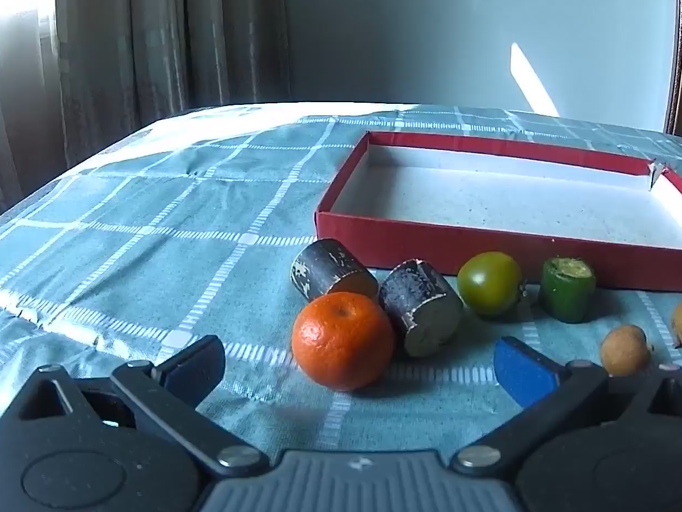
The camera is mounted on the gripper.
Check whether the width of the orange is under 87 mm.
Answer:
Yes.
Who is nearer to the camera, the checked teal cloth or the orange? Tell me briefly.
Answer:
I'd say the orange.
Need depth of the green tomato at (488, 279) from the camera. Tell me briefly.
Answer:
The camera is 198 mm from the green tomato at (488, 279).
